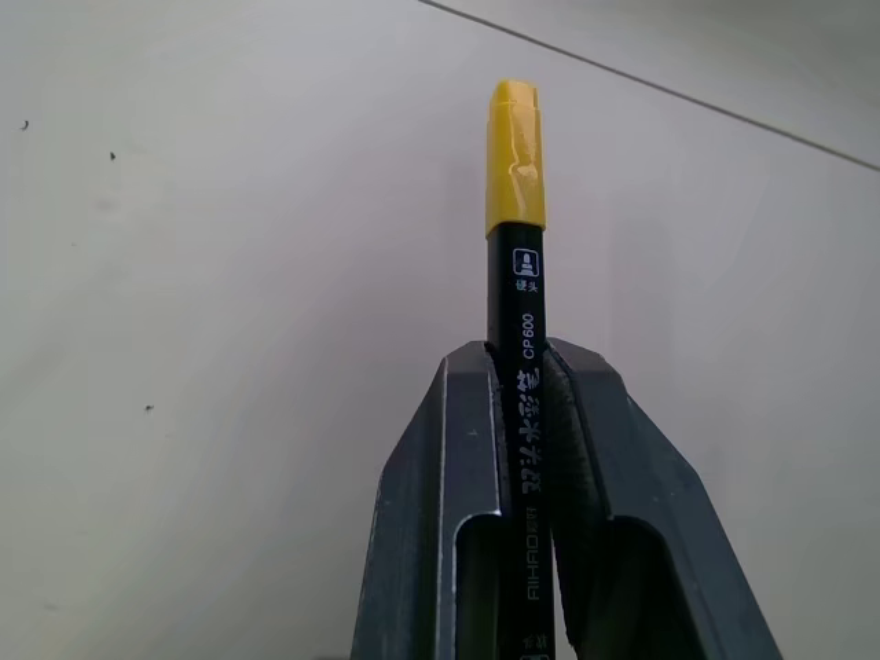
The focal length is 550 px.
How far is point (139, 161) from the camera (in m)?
0.146
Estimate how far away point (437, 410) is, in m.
0.071
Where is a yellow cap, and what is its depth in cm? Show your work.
Location: (516, 151)
Endpoints: (487, 157), (542, 157)
Apparent size = 542 − 487 = 55 px
True size ≈ 1.0 cm
Depth = focal length × true size ÷ apparent size = 550 × 1.0 ÷ 55 = 10.0 cm
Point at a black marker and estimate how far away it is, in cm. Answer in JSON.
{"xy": [527, 413], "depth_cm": 8.5}
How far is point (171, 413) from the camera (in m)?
0.119
